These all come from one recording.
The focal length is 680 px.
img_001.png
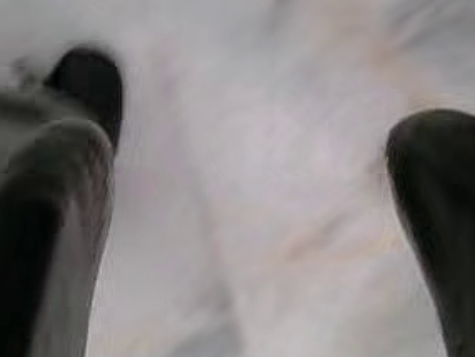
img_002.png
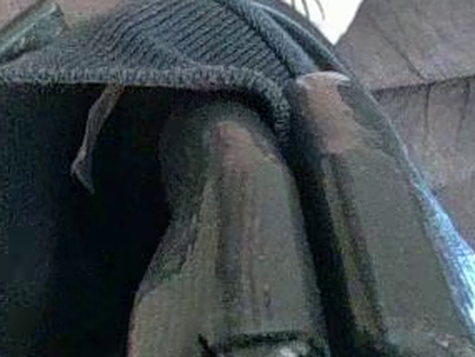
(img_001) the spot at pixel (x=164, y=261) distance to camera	66.3 centimetres.
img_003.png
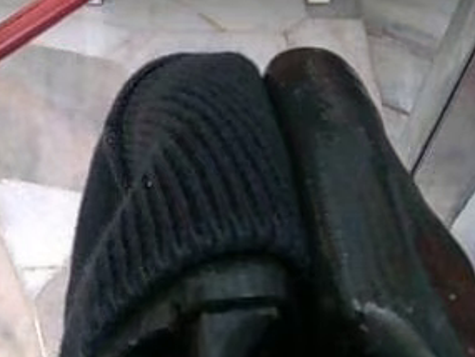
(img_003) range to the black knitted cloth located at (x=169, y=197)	6.3 centimetres.
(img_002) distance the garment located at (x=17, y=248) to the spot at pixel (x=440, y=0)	93.1 centimetres.
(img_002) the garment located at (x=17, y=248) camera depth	10.8 centimetres.
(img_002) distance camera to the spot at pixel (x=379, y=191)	6.8 centimetres.
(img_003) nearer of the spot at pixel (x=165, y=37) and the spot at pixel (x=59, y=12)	The spot at pixel (x=59, y=12).
